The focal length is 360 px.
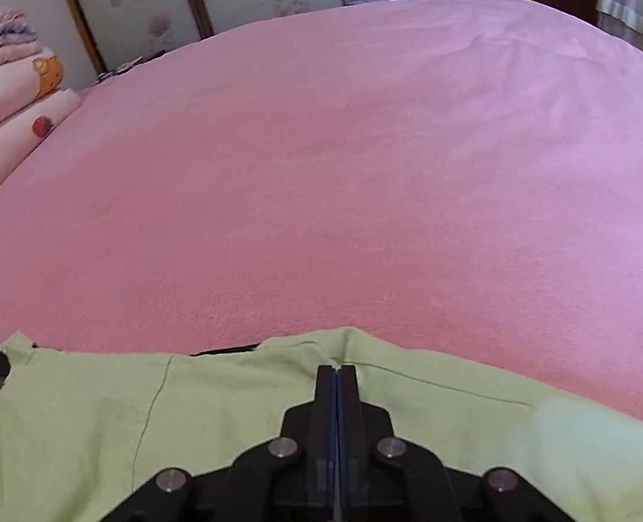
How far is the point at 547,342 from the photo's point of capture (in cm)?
12.3

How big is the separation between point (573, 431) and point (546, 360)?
0.107 feet

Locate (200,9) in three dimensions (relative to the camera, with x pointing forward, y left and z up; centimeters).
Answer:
(149.4, 65.3, 134.1)

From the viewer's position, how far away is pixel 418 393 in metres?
0.12

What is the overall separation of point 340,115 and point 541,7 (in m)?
0.88

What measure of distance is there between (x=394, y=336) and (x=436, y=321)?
19 mm

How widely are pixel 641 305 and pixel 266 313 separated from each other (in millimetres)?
182

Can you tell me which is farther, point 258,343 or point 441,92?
point 441,92

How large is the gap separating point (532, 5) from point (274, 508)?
1.14 m

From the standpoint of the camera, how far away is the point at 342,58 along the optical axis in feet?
1.49

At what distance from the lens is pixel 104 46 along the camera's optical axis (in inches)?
63.51

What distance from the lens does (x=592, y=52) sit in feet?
1.18

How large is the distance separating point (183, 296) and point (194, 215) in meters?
0.08

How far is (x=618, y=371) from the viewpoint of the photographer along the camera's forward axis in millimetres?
103

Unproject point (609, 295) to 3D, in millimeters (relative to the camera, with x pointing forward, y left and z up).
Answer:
(128, -133, -14)

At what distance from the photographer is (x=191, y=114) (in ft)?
1.40

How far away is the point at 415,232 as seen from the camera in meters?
0.18

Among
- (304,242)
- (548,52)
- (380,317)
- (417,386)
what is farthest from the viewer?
(548,52)

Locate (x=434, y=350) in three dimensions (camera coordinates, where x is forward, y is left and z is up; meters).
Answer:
(0.134, -0.044, -0.035)

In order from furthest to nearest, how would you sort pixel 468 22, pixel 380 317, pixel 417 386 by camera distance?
pixel 468 22 > pixel 380 317 > pixel 417 386

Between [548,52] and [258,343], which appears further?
[548,52]

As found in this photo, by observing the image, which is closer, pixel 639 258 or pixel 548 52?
pixel 639 258

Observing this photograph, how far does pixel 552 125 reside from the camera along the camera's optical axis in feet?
0.76
